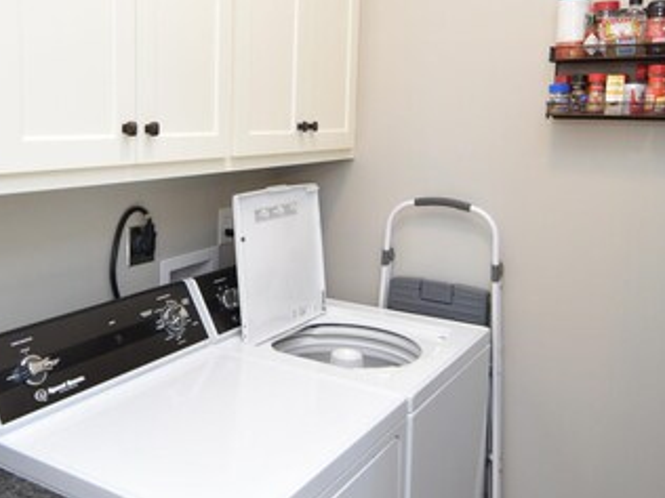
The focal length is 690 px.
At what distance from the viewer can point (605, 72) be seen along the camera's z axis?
200 cm

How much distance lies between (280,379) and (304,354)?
45 cm

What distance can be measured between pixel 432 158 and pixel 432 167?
0.03m

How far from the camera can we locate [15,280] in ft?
5.04

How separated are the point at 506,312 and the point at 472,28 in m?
0.89

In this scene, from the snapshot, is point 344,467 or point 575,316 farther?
point 575,316

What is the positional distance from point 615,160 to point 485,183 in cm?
36

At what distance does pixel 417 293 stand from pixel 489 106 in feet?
2.08

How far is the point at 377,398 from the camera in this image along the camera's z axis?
5.11 ft

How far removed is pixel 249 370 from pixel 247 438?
14.0 inches

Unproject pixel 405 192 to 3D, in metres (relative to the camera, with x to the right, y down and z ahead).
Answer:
(0.23, -0.19, 2.35)

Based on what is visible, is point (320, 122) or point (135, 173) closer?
point (135, 173)

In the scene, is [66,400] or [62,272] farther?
[62,272]

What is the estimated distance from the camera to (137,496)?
1101 millimetres

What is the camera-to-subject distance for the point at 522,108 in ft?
7.04

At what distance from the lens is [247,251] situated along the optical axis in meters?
1.87

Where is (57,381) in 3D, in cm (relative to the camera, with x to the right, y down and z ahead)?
(-56, 27, 137)

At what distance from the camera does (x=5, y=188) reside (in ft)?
3.72

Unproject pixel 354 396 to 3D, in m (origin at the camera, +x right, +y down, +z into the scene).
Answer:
(0.04, 0.32, 1.56)

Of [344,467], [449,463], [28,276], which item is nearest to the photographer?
[344,467]

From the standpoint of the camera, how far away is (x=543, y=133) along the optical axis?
2139mm

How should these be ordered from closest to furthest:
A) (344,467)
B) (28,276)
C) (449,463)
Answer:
(344,467) → (28,276) → (449,463)

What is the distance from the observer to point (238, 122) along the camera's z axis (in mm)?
1697
